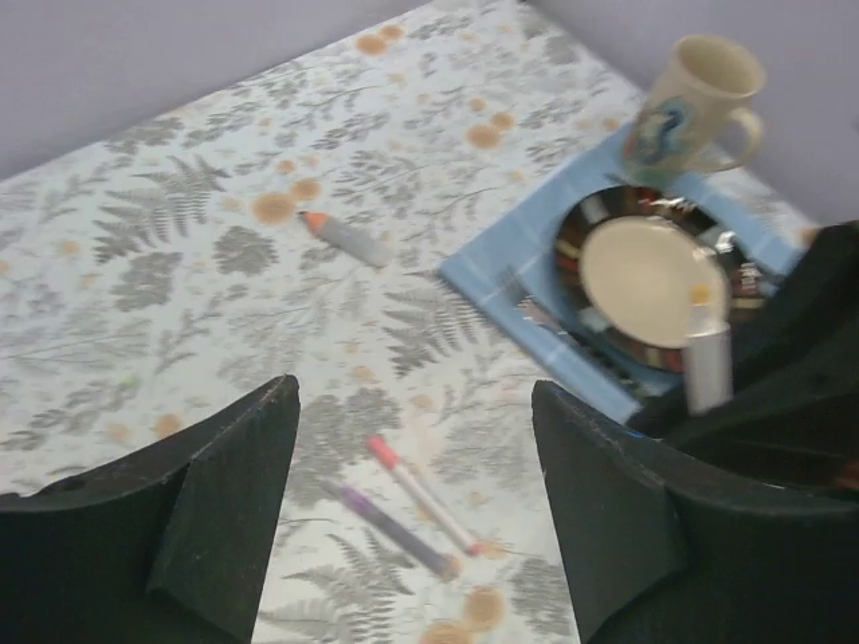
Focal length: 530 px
Q: Keeping the yellow-orange pen cap at (314,220) where it is, which way must the fork at (514,289) be moved to reach it, right or left?
A: Left.
Q: Would going 10 centimetres forward take the gripper's fingertips beyond the fork at (514,289)? Yes or no?
A: No.
